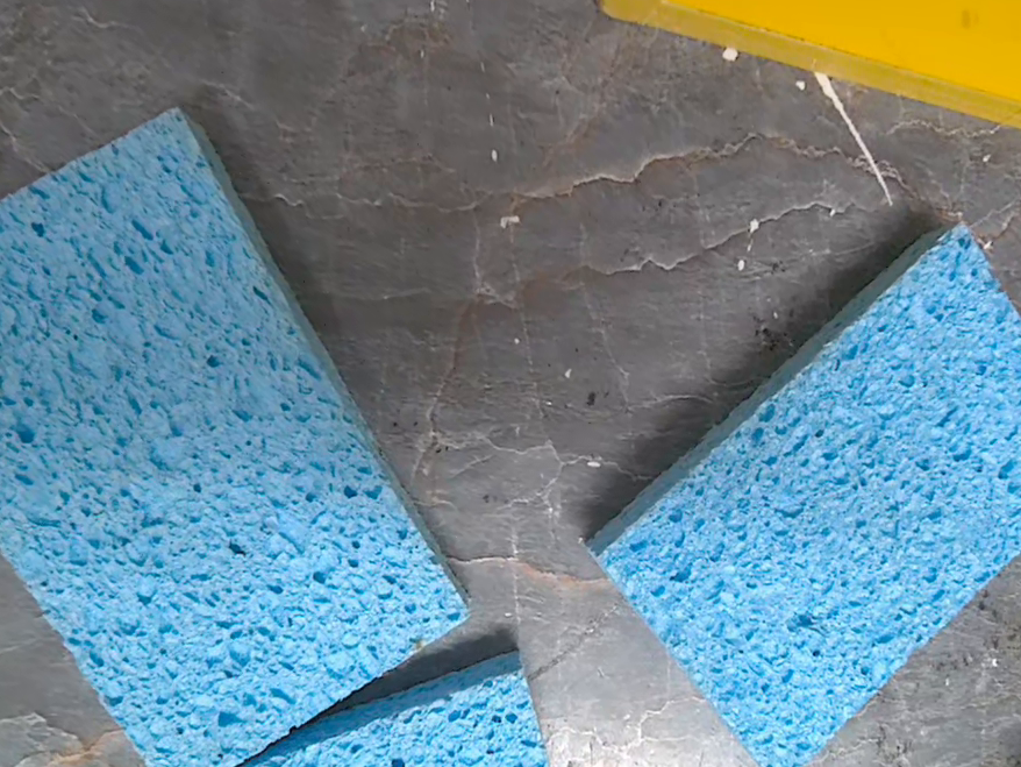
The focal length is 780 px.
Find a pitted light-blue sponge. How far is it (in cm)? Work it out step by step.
Position in the image: (91, 346)
Endpoints: (1, 548), (320, 346)
Size in pixels = sqrt((320 - 1)^2 + (548 - 346)^2) = 378 px
Physical size: about 7.6 cm
Depth = focal length * physical size / size in pixels = 780 * 7.6 / 378 = 15.7 cm
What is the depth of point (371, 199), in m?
0.182
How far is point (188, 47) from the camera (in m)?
0.172
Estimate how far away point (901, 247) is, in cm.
20.9
